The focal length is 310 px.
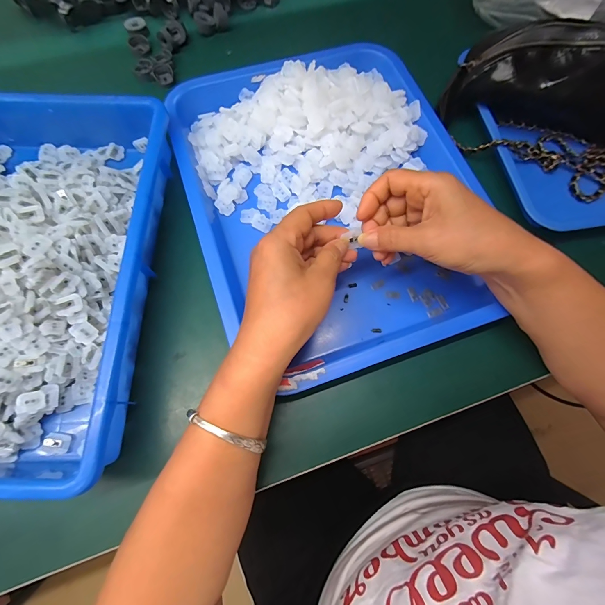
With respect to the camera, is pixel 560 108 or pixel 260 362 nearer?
pixel 260 362

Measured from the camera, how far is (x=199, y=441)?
0.709 feet

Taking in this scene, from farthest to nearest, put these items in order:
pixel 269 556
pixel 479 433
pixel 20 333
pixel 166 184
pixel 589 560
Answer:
pixel 479 433, pixel 269 556, pixel 166 184, pixel 20 333, pixel 589 560

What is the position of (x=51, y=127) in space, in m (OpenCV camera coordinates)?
(-0.288, -0.200, 0.359)

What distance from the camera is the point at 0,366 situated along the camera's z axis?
0.257 metres

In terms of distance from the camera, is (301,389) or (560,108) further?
(560,108)

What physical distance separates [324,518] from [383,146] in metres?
0.548

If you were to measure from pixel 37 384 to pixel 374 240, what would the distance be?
1.028 feet

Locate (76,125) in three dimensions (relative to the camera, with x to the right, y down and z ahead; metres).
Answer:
(-0.260, -0.204, 0.361)

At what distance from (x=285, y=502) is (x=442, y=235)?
0.468 meters

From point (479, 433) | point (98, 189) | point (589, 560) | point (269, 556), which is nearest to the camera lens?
point (589, 560)

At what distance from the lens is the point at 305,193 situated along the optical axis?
345mm

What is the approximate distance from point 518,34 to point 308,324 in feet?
1.343

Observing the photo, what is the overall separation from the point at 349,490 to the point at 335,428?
1.035 feet

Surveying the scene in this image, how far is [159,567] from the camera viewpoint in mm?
198

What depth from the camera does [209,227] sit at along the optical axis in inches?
12.53

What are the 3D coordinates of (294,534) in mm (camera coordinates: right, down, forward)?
(-12, 352, 478)

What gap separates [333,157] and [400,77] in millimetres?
153

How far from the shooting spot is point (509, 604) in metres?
0.188

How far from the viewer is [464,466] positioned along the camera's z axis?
1.634 ft

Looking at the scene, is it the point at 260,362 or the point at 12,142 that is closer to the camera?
the point at 260,362

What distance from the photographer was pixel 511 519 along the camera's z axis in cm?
25.7

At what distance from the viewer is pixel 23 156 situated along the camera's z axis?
386 millimetres
